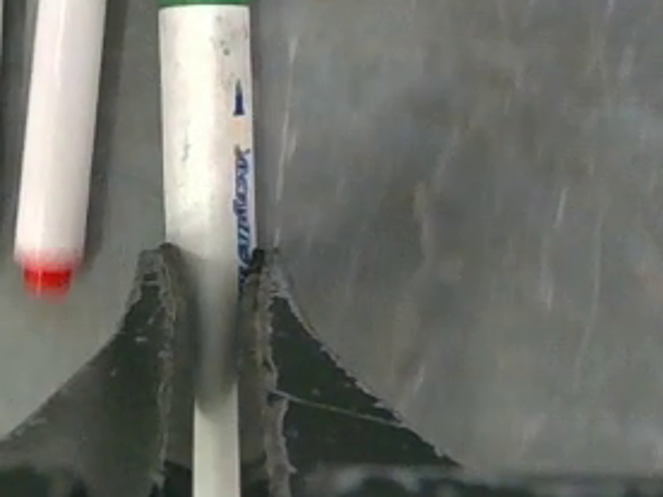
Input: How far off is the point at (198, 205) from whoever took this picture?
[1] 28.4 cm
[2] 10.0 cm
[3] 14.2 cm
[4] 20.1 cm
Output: 3
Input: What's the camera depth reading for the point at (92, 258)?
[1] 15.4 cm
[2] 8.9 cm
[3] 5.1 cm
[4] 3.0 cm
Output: 1
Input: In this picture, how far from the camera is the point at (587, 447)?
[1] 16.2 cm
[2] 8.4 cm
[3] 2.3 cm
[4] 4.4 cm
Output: 1
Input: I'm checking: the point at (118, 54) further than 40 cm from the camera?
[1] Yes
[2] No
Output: 2
